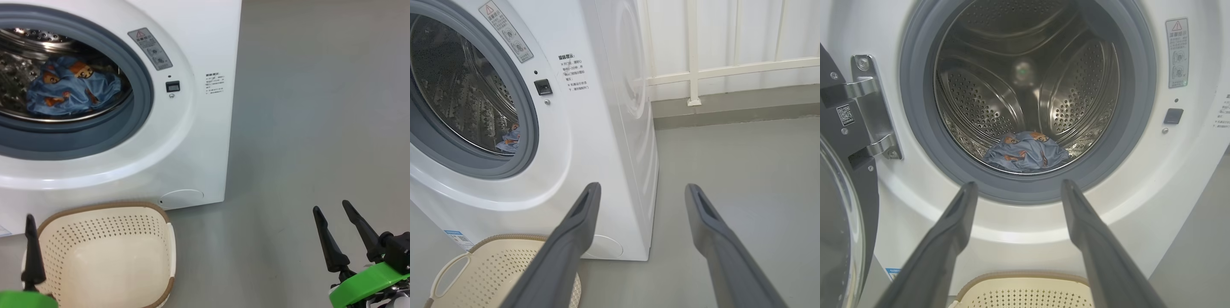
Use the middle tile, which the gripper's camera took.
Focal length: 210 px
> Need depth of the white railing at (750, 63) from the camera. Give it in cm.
Estimated at 93.8 centimetres.
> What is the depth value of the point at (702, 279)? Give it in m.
Depth: 0.464 metres.
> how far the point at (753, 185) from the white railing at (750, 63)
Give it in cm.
Close to 63.7 centimetres.
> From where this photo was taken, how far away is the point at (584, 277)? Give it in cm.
Maybe 54.9 centimetres.
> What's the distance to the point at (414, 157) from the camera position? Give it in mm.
Estimated at 505 millimetres.
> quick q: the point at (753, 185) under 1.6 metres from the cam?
yes
